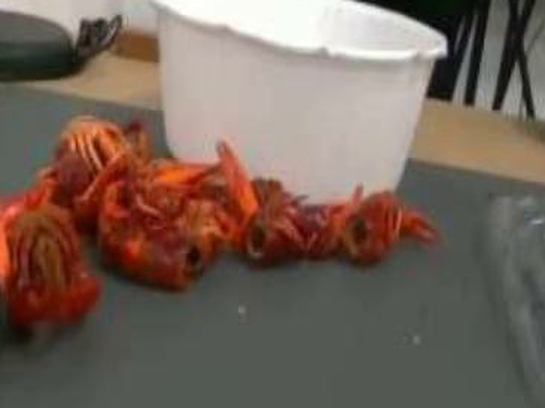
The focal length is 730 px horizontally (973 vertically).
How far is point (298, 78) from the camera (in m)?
0.457
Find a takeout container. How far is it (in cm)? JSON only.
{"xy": [310, 79], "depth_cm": 45.7}
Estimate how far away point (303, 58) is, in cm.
45.3
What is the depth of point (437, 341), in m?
0.381
